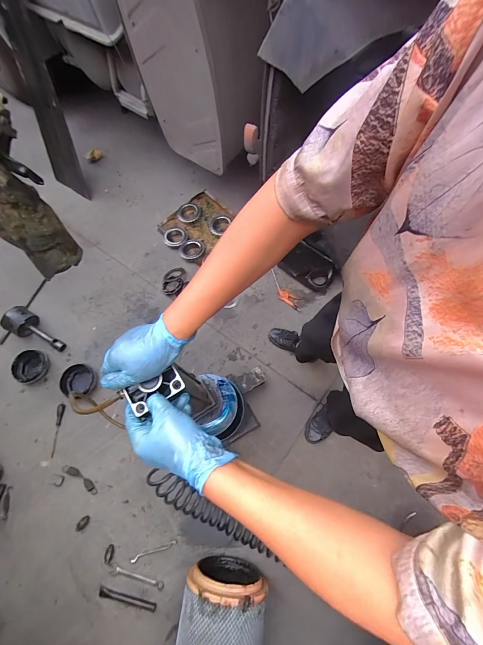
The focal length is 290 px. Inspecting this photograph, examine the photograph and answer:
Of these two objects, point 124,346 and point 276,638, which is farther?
point 276,638

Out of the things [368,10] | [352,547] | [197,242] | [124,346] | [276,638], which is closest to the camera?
[352,547]

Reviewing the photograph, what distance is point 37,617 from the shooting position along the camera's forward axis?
109.4cm

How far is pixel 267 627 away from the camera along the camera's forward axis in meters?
0.997

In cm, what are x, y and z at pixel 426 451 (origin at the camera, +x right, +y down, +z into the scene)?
(14.2, 9.9, 22.3)

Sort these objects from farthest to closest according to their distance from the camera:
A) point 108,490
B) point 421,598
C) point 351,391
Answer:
point 108,490 → point 351,391 → point 421,598

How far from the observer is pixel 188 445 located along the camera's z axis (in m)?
0.323

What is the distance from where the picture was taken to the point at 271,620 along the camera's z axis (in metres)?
1.008

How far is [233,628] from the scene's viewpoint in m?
0.859

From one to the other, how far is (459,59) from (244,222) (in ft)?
0.678

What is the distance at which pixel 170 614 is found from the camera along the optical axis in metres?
1.068

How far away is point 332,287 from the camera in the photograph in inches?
57.69

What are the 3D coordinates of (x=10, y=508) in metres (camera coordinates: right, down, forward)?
(-0.968, 0.781, 1.220)

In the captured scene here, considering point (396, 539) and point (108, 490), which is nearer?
point (396, 539)

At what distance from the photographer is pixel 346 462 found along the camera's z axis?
122.9cm

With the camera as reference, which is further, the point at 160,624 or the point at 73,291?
the point at 73,291

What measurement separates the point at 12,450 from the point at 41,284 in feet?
2.737

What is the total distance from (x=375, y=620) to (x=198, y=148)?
1495mm

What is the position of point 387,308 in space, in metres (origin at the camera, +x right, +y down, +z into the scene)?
(0.124, -0.012, 0.248)

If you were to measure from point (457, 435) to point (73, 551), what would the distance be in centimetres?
150.6

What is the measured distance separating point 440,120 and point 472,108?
3.1 cm

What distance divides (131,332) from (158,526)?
1134 millimetres

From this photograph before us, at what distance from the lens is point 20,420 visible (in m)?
1.375
